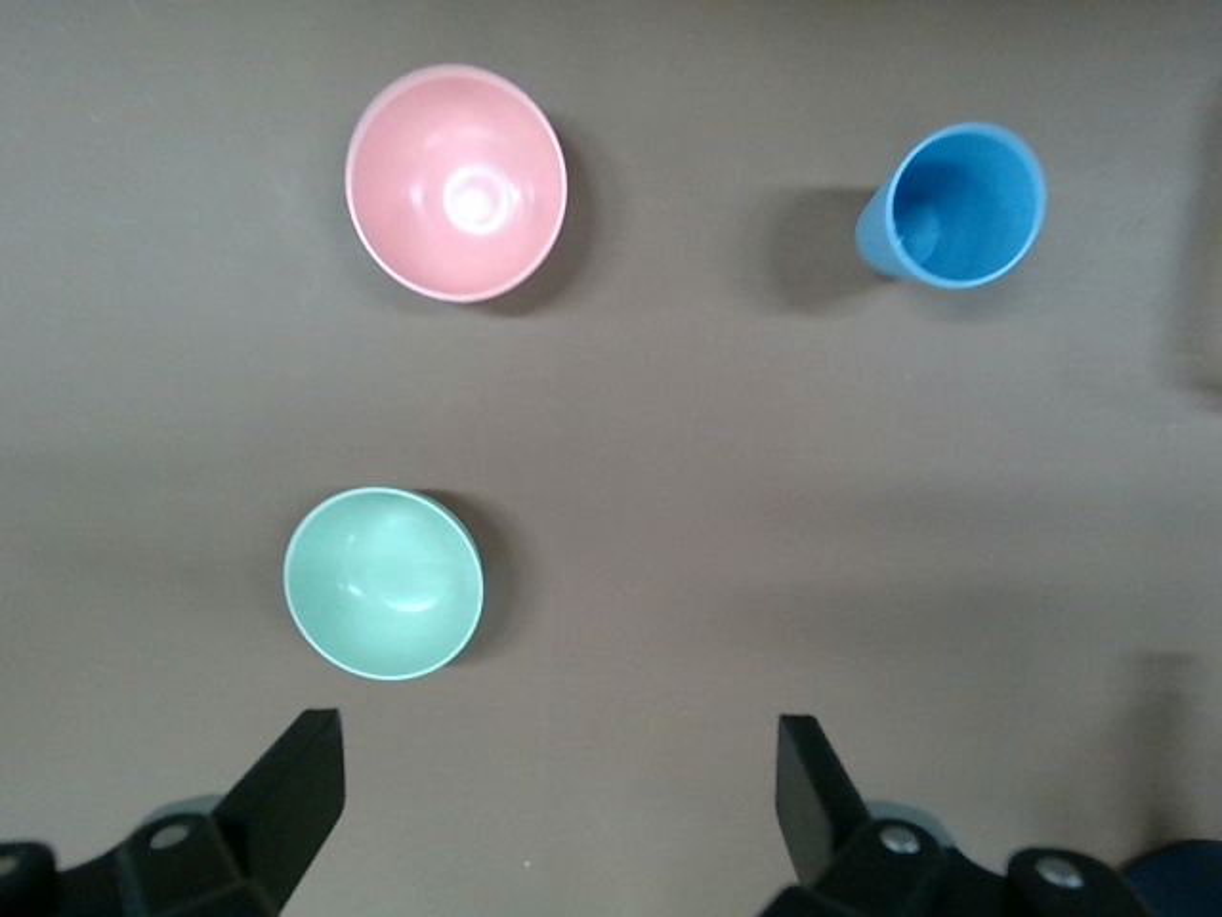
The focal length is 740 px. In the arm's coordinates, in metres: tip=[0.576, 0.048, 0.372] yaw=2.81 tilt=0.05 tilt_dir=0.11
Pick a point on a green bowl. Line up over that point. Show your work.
Green bowl: pixel (384, 577)
Spot straight below the gripper: (618, 474)
Gap right in the picture ≈ -0.174 m
Gap up in the picture ≈ -0.077 m
Picture right, in the arm's axes = (cos(yaw), sin(yaw)) = (cos(2.81), sin(2.81)) = (-0.946, 0.326)
Picture up, in the arm's axes = (-sin(yaw), cos(yaw)) = (-0.326, -0.946)
Move = gap right × picture right + gap up × picture up = -0.174 × (-0.946, 0.326) + (-0.077) × (-0.326, -0.946) = (0.190, 0.016) m
Target = tip + move = (0.576, 0.048) + (0.190, 0.016) = (0.766, 0.064) m
Length of the move = √(0.190² + 0.016²) = 0.191 m
Lined up to begin with (within 0.02 m)? 0.191 ≥ 0.02, so no
